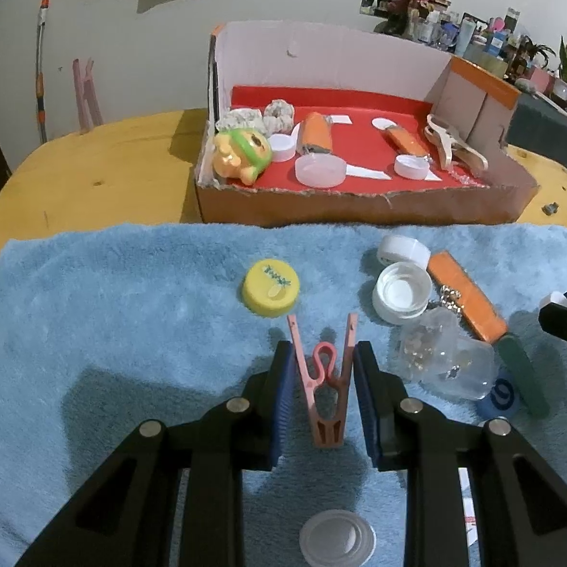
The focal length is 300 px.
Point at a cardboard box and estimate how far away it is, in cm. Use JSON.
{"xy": [292, 54], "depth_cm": 24.4}
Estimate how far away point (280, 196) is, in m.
0.152
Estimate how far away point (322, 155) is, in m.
0.220
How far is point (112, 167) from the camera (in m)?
0.215
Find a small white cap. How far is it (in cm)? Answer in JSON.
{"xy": [396, 248], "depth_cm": 15.7}
